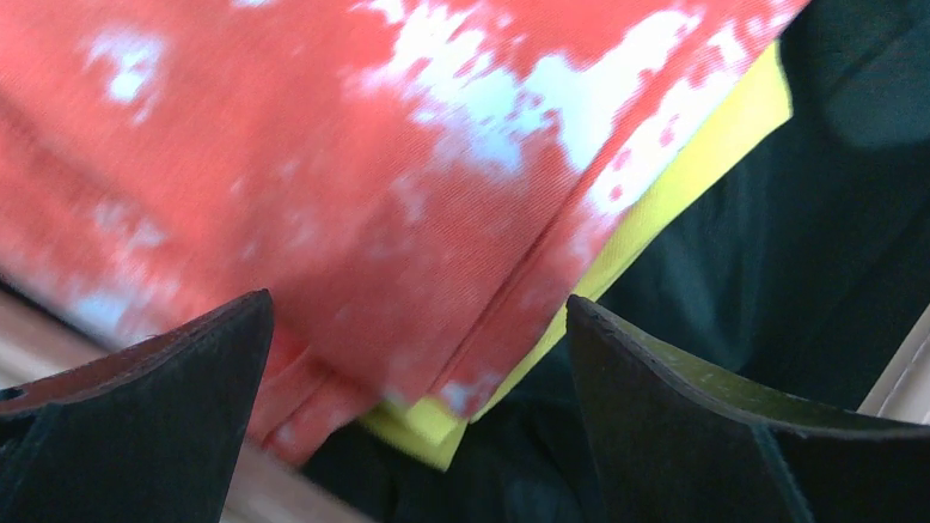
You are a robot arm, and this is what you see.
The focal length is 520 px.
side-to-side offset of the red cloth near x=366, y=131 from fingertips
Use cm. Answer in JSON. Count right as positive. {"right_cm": -1.6}
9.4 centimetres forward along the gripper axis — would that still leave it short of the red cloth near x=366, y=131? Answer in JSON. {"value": false}
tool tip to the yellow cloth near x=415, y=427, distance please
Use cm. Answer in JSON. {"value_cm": 5.7}
